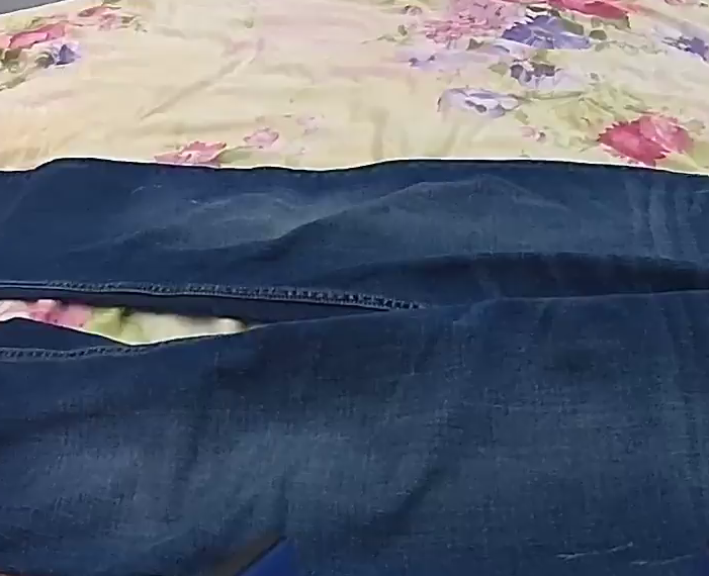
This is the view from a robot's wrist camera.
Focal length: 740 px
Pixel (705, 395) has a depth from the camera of 38.7 centimetres.
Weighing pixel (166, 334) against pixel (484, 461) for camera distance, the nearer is pixel (484, 461).
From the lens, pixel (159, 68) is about 88.4 centimetres away.
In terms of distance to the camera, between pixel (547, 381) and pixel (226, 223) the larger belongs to pixel (226, 223).
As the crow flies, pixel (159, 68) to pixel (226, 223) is 39.6 centimetres.
